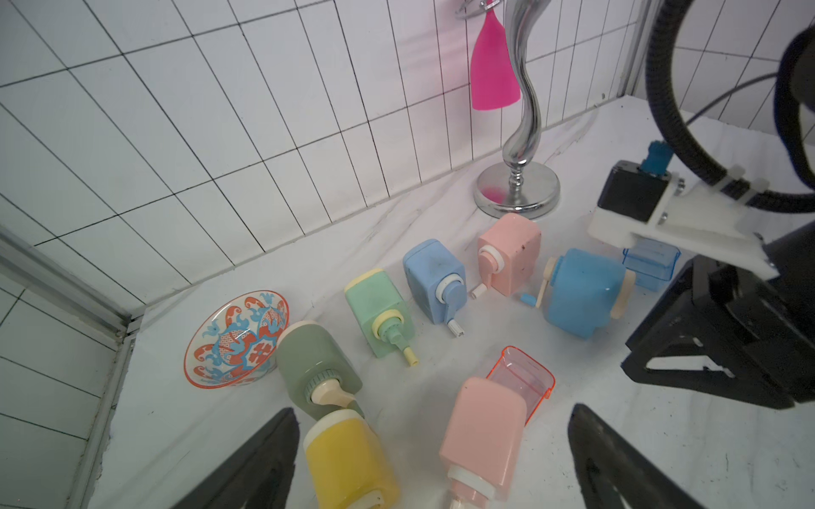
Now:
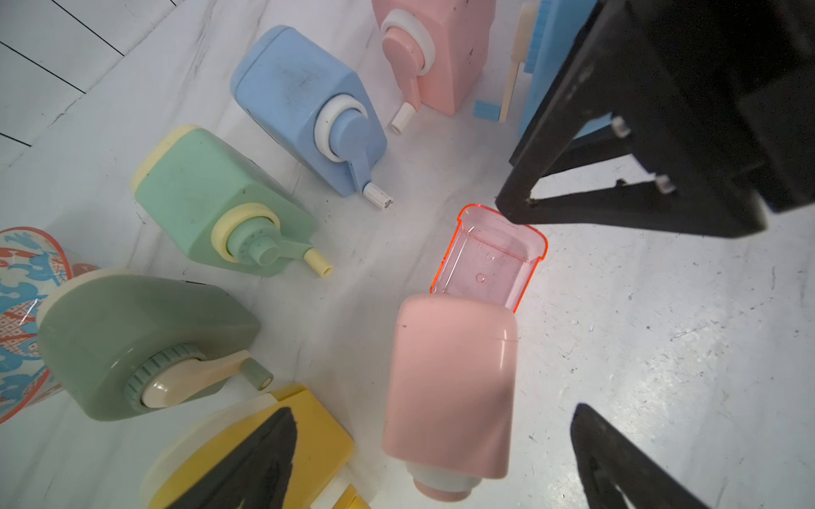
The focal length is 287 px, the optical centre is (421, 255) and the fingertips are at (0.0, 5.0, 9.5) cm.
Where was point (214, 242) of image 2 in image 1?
[374, 324]
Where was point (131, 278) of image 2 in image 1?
[324, 329]
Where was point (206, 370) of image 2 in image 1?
[340, 393]
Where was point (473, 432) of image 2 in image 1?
[495, 458]
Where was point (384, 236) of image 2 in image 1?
[452, 354]
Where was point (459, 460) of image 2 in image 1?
[486, 473]
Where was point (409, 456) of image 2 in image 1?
[458, 461]
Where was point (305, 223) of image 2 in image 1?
[410, 332]
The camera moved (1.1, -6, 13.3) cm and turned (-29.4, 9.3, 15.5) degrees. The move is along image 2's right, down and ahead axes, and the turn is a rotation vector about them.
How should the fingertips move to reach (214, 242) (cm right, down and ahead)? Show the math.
Match in image 1: (374, 324)
Lens distortion: small
Corrected for the turn = (374, 324) rotated by (29.4, -9.3, -15.5) degrees = (325, 192)
Shift in x = 325 − 214 = 111 px
Pixels from centre = 325 − 421 = -96 px
Depth = (focal length × move right − pixels from centre × move ahead) / shift = (287 × 1.1 − (-96) × 13.3) / 111 = (315.7 − (-1276.8)) / 111 = 1592.5 / 111 = 14.3 cm
Right of the camera = (x − centre x) × depth / focal length = (214 − 421) × 14.3 / 287 = -10.3 cm
Down from the camera = (y − centre y) × depth / focal length = (242 − 255) × 14.3 / 287 = -0.6 cm
From the fingertips = (right, down, depth) − fingertips = (-10.3, -0.6, 14.3) − (0.0, 5.0, 9.5) = (-10.3, -5.6, 4.8) cm
Is that point where the fingertips would close? no
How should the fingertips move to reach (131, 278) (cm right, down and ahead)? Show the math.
Match in image 1: (324, 329)
Lens distortion: small
Corrected for the turn = (324, 329) rotated by (29.4, -9.3, -15.5) degrees = (276, 211)
Shift in x = 276 − 131 = 145 px
Pixels from centre = 276 − 421 = -145 px
Depth = (focal length × move right − pixels from centre × move ahead) / shift = (287 × 1.1 − (-145) × 13.3) / 145 = (315.7 − (-1928.5)) / 145 = 2244.2 / 145 = 15.5 cm
Right of the camera ≈ -15.8 cm
Down from the camera ≈ 1.1 cm
From the fingertips = (right, down, depth) − fingertips = (-15.8, 1.1, 15.5) − (0.0, 5.0, 9.5) = (-15.8, -3.9, 6.0) cm
Is that point where the fingertips would close? no
